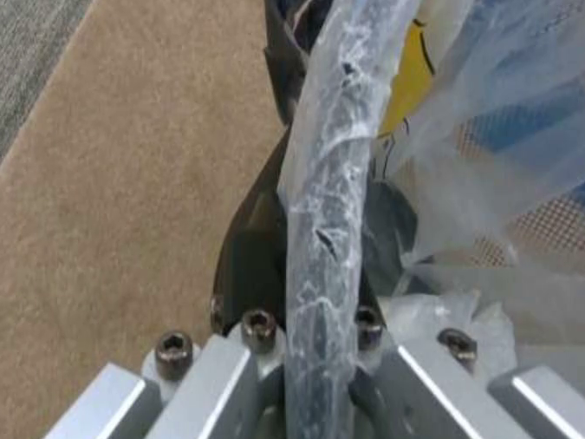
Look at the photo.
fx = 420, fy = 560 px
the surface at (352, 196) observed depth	9 centimeters
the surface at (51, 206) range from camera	38 centimeters
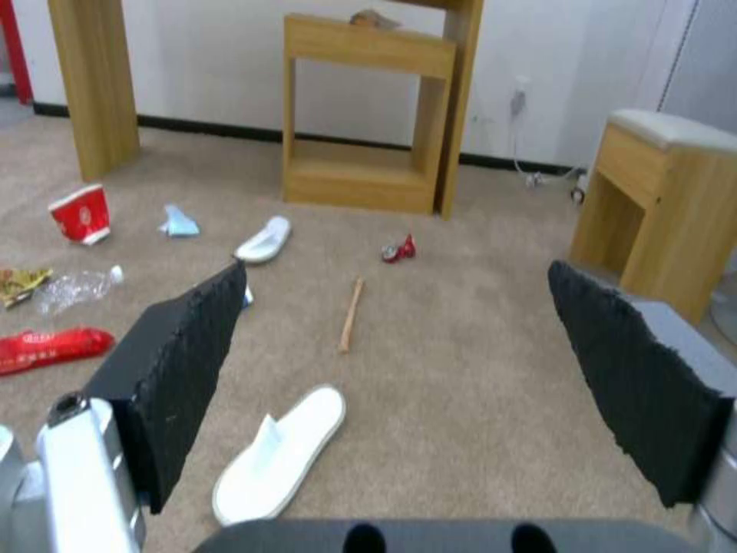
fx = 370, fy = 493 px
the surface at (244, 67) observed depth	177 centimeters
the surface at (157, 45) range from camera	170 centimeters
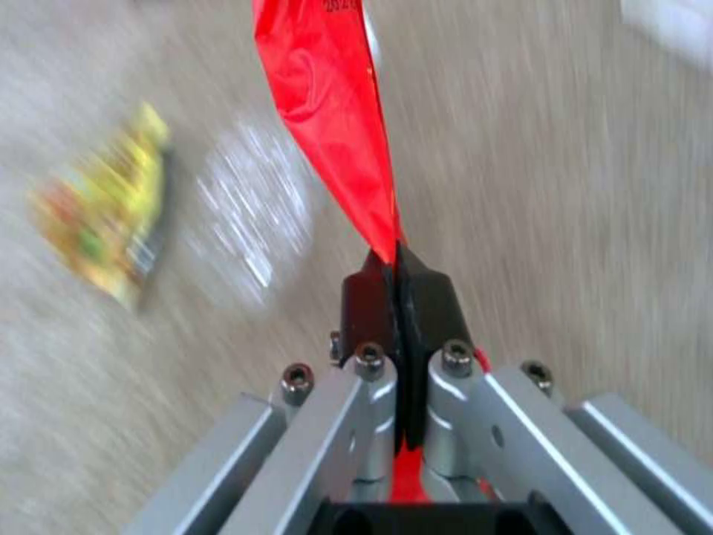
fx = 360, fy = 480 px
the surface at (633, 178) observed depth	20 centimeters
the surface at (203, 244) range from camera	24 centimeters
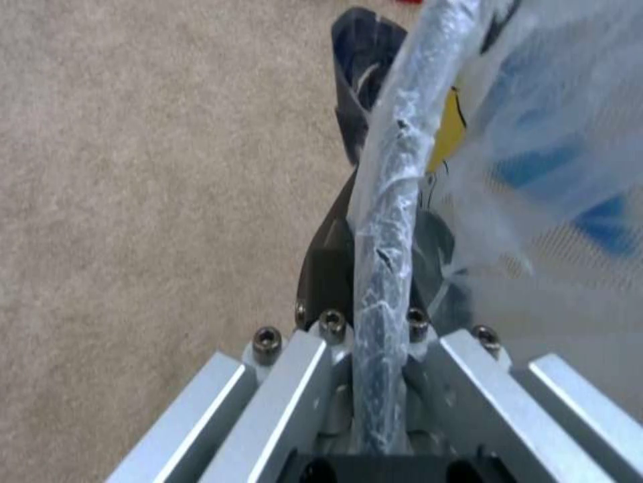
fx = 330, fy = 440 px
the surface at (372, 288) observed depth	9 centimeters
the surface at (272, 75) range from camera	53 centimeters
